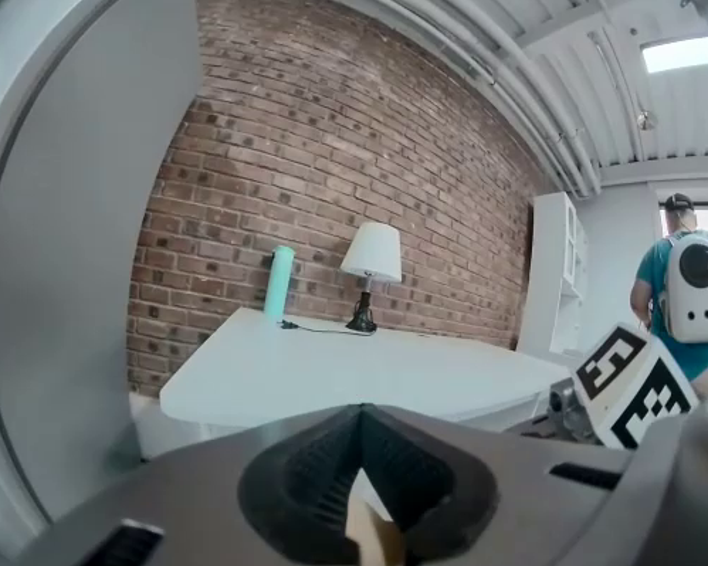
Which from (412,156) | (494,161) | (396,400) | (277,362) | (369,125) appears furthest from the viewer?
(494,161)

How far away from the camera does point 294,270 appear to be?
0.727 meters

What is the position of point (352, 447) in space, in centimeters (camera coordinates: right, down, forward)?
(-0.1, 8.0, 8.7)

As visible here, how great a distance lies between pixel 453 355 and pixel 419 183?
0.770 meters

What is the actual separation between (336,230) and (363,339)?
0.425 metres

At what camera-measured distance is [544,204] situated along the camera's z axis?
1261mm

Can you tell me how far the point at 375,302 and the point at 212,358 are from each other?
688 mm

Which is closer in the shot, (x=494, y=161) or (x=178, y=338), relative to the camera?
(x=178, y=338)

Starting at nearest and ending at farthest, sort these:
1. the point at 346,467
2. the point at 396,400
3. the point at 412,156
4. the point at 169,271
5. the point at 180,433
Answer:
the point at 346,467 < the point at 180,433 < the point at 396,400 < the point at 169,271 < the point at 412,156

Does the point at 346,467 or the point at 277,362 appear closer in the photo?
the point at 346,467

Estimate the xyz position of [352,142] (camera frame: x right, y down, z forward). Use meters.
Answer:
(-0.007, -0.570, 0.796)

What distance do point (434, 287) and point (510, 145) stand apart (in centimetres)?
141.4

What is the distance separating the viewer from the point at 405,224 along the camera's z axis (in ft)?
2.983

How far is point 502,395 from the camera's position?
28.3cm

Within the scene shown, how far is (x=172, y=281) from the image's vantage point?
56.5 cm

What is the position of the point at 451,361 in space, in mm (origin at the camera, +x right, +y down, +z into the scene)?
(240, 188, 474)

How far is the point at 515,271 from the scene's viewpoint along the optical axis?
4.318ft

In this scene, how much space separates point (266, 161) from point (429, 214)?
0.724m

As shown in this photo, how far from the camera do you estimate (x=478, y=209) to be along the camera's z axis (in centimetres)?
112.0

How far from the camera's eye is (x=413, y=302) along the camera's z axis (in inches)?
37.02

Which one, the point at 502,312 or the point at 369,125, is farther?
the point at 502,312

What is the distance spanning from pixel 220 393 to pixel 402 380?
0.236 metres

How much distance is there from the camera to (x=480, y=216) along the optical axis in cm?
112.6
